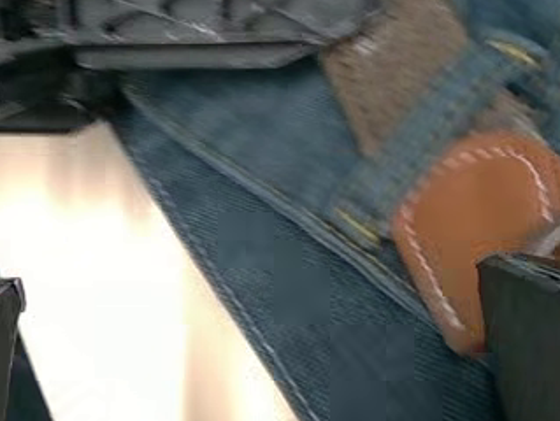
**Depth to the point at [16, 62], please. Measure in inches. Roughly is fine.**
6

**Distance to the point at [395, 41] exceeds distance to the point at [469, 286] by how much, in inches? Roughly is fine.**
1

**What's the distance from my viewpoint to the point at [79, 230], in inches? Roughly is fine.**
8

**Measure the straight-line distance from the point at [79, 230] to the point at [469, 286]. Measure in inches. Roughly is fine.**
5

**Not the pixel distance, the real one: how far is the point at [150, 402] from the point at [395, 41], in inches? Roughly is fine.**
4

